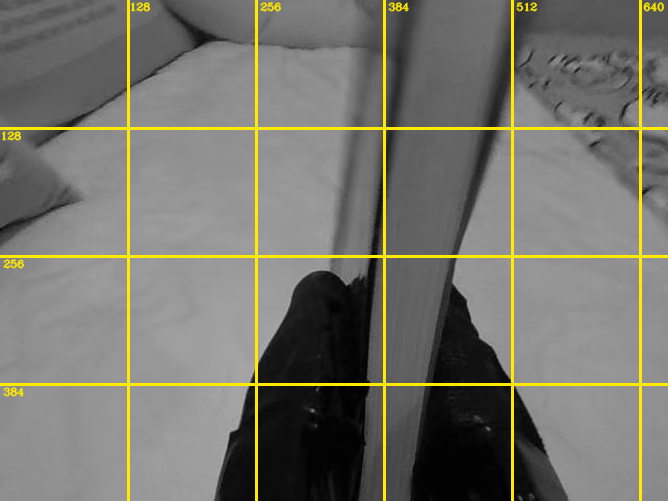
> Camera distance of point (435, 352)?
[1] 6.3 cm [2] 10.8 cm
[1]
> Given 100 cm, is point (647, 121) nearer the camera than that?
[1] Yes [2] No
[1]
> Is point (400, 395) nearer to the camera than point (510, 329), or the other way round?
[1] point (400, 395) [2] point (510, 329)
[1]
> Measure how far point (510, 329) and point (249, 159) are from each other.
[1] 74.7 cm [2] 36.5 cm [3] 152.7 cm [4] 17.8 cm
[2]
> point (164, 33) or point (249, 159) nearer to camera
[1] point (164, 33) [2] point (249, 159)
[2]
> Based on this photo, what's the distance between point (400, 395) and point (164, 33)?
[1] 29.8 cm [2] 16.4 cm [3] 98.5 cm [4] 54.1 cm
[3]
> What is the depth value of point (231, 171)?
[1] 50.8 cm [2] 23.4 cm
[1]
